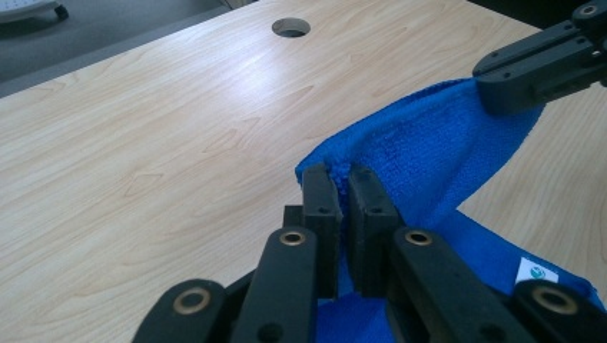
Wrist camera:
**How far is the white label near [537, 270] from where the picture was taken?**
approx. 0.199 m

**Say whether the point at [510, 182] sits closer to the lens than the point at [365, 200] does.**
no

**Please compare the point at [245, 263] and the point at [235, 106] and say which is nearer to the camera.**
the point at [245, 263]

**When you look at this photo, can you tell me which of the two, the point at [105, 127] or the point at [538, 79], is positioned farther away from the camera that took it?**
the point at [105, 127]

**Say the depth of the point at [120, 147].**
approx. 0.266 m

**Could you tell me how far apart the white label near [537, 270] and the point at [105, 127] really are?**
approx. 0.357 m

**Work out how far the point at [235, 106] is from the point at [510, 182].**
approx. 0.253 m

